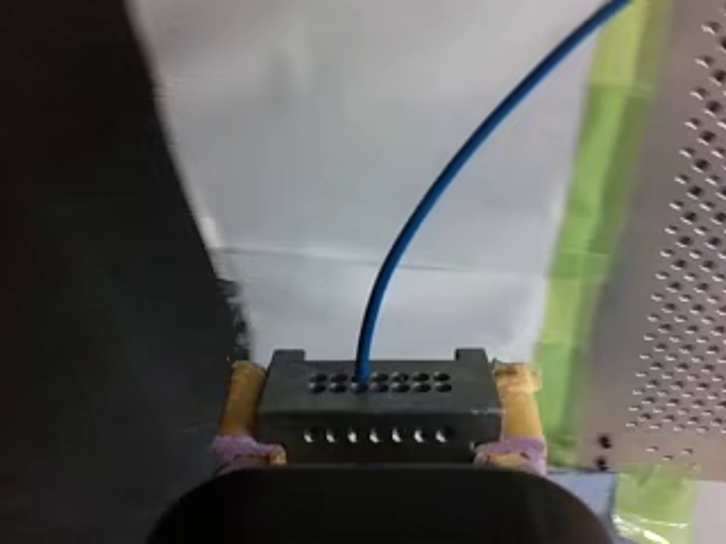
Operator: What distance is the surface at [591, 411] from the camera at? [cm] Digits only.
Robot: 58.5
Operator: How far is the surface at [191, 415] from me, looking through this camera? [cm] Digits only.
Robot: 52.1
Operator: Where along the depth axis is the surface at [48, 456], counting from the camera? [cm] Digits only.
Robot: 38.7
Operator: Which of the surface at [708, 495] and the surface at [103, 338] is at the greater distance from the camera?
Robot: surface at [708, 495]
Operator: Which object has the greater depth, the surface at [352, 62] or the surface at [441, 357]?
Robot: surface at [441, 357]
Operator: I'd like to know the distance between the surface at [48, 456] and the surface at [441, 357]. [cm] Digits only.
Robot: 30.2
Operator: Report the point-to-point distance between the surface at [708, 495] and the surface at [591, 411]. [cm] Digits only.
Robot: 13.6
